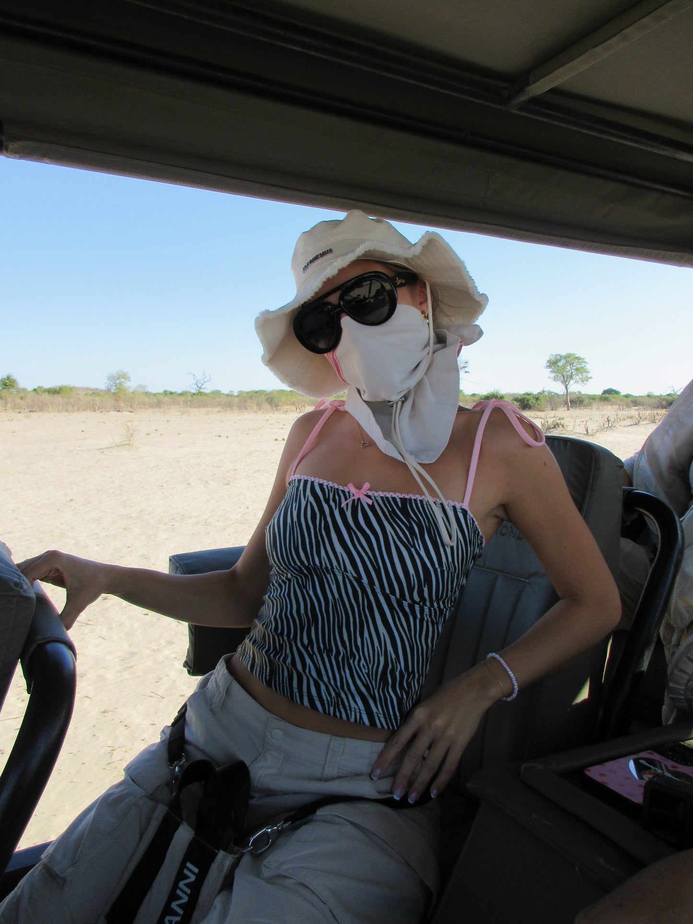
sensor-to-black oversized sunglasses near (354, 304) distance: 87.8cm
longest side of the black oversized sunglasses near (354, 304): 14.8cm
the white bucket hat near (336, 256) observed depth: 89.7cm
